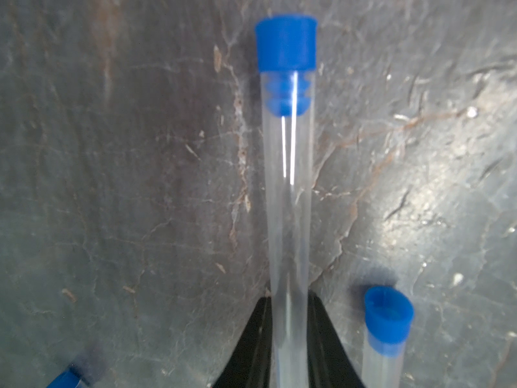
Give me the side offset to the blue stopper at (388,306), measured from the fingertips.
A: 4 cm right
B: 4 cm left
A

